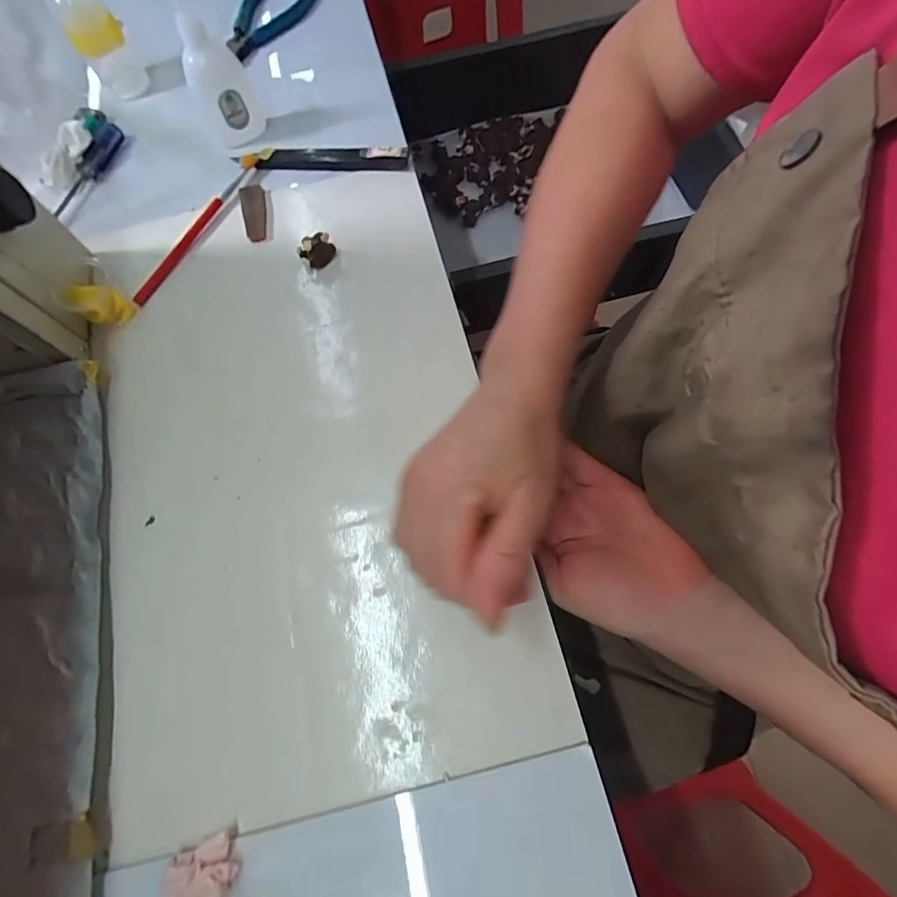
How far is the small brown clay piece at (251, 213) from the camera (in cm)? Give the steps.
Edges: (251, 185), (260, 242)
True size: about 4.3 cm
Apparent size = sqrt((260 - 251)^2 + (242 - 185)^2) = 58 px
Focal length: about 470 px
Distance from the camera = focal length * true size / apparent size = 470 * 4.3 / 58 = 34.8 cm
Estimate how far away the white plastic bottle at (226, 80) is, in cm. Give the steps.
Edges: (181, 11), (246, 145)
True size: about 10.9 cm
Apparent size = sqrt((246 - 181)^2 + (145 - 11)^2) = 149 px
Distance from the camera = focal length * true size / apparent size = 470 * 10.9 / 149 = 34.4 cm
